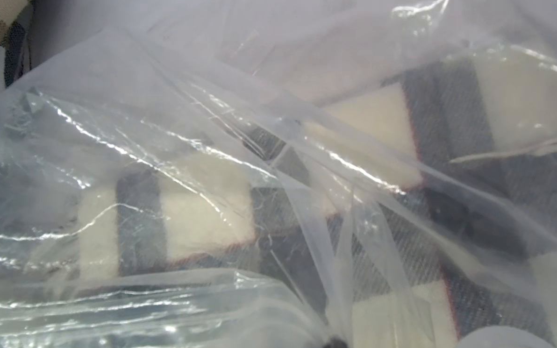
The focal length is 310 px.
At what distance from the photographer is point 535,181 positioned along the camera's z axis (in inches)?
6.67

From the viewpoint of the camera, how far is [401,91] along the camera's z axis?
21.6cm

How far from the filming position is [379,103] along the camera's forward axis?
21.9 centimetres

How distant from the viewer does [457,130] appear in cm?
19.4

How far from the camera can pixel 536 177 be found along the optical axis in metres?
0.170

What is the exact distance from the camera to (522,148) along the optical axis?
0.580 ft
